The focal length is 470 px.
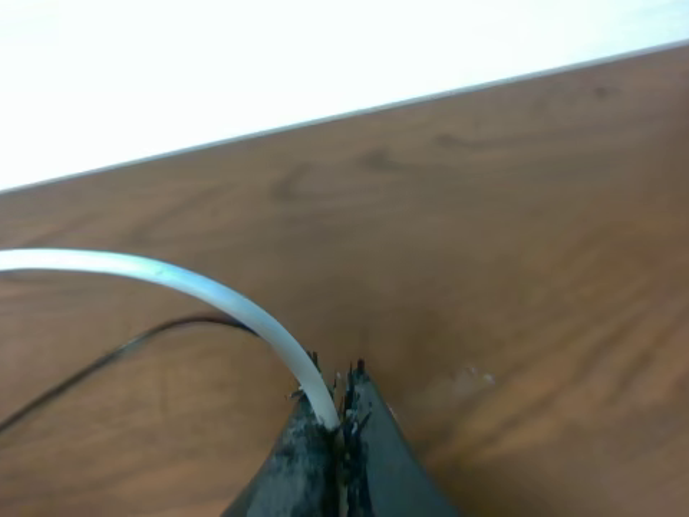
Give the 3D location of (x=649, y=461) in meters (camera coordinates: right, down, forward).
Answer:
(0.174, 0.116, 0.269)

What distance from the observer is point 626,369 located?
0.997 feet

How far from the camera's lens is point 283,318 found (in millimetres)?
342

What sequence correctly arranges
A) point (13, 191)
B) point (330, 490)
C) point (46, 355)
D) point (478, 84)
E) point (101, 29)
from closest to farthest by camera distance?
1. point (330, 490)
2. point (46, 355)
3. point (101, 29)
4. point (13, 191)
5. point (478, 84)

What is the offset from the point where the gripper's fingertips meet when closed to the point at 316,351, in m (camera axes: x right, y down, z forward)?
(-0.016, 0.030, 0.229)

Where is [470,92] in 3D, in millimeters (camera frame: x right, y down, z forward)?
(137, -181, 511)

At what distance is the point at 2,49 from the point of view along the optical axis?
0.346 m

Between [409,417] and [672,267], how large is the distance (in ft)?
0.761

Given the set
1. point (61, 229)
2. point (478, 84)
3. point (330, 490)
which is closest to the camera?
point (330, 490)

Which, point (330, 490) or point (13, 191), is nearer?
point (330, 490)

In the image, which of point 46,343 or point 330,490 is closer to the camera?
point 330,490

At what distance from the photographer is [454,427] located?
28.7 cm

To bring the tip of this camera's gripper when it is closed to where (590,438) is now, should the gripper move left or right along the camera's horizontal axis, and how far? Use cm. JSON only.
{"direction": "right", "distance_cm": 14.9}

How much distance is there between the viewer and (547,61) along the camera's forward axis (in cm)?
52.1

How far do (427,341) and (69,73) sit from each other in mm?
357

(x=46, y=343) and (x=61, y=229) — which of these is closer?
(x=46, y=343)

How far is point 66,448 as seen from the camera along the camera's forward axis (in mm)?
288

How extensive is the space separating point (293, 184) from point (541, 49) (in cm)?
31.4

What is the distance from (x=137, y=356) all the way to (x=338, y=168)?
0.240 metres

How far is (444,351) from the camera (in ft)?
1.047

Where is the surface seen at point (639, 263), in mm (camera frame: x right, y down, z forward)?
(222, 4, 356)

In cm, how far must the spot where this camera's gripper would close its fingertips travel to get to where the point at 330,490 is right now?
3.2

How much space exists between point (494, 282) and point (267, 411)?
0.189 metres

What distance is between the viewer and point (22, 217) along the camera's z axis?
1.389ft

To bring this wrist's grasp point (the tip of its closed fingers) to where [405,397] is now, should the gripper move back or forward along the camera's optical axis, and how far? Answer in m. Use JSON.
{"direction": "forward", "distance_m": 0.205}

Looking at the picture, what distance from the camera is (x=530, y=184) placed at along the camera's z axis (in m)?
0.416

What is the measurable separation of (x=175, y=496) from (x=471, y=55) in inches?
18.58
